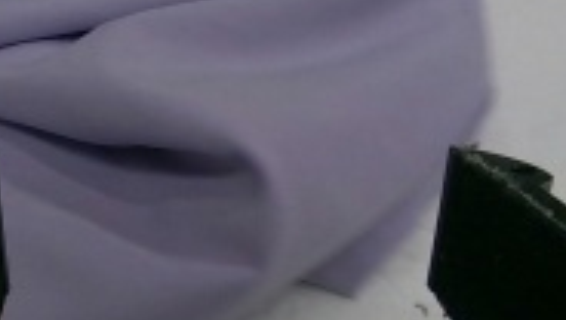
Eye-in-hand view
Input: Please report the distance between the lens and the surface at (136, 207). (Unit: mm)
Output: Somewhere near 152 mm.
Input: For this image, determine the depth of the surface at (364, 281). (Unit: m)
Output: Around 0.175 m.
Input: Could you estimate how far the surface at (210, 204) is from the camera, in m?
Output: 0.141 m or so.
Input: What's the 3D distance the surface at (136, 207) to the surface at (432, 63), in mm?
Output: approx 88 mm
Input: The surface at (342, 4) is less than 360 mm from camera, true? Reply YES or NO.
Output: YES.
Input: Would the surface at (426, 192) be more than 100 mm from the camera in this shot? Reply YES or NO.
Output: YES.
